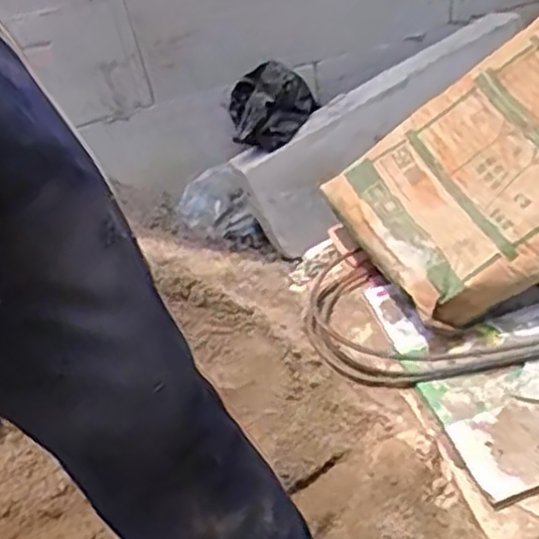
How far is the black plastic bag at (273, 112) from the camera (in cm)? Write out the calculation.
Edges: (296, 72), (235, 142)
True size ~ 16.1 cm
Apparent size = sqrt((296 - 235)**2 + (142 - 72)**2) = 93 px
Focal length ~ 770 px
Depth = focal length * true size / apparent size = 770 * 16.1 / 93 = 133.3 cm
